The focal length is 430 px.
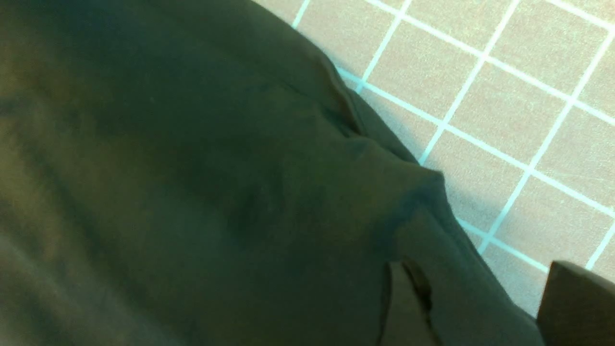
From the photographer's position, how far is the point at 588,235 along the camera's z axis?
0.696 ft

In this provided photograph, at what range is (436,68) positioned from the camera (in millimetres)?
223

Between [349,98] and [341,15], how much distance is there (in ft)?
0.148

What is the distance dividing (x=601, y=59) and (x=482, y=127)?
0.063m

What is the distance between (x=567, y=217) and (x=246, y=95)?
0.566ft

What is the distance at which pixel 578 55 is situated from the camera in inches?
8.35

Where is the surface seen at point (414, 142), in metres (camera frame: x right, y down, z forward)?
(0.051, -0.020, 0.224)

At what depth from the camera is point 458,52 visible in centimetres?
22.1

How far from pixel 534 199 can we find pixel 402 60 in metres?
0.096

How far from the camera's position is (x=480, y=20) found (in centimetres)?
21.9

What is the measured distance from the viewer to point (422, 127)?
0.224 m

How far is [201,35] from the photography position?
235mm

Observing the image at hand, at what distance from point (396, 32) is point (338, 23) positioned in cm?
3.1

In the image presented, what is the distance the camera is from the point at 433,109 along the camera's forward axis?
0.223 meters

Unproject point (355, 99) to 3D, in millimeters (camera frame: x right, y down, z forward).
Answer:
(20, -42, 227)

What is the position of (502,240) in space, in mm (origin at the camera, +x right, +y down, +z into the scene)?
(93, 30, 218)

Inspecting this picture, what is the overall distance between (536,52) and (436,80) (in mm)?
49

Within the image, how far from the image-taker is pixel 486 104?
21.9 centimetres
